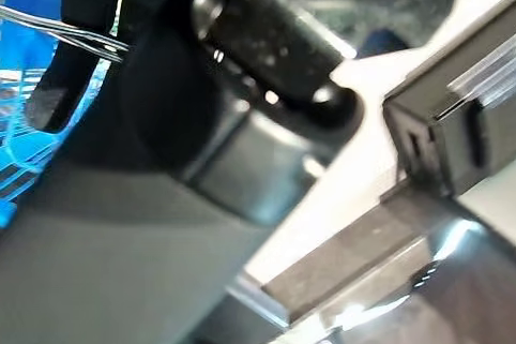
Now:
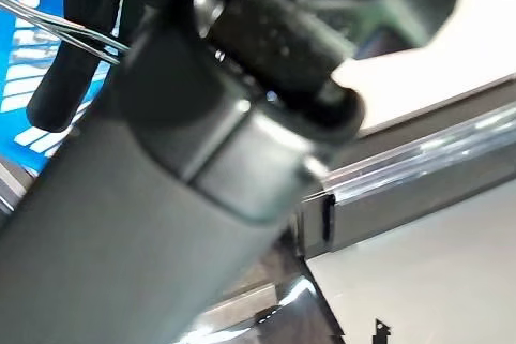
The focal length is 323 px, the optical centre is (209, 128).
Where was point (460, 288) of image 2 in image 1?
out of view
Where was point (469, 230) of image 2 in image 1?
out of view
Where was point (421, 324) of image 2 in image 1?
out of view
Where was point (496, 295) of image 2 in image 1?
out of view
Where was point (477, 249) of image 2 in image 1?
out of view
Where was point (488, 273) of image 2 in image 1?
out of view
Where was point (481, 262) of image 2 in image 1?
out of view
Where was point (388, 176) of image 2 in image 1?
out of view
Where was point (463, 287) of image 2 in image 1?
out of view
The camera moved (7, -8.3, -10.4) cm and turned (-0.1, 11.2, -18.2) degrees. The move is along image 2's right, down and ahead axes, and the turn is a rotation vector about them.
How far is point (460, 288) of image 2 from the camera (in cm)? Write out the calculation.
Match in image 1: out of view, so can't triangulate
Depth by eye ≈ 86.0 cm
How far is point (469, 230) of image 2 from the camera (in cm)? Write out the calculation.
Match in image 1: out of view, so can't triangulate
Depth by eye ≈ 95.4 cm
